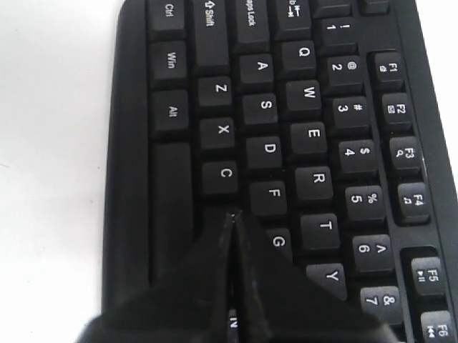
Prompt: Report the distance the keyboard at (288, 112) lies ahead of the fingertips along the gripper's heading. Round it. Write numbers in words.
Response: Four centimetres.

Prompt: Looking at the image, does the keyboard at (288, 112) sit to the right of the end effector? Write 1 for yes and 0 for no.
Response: 1

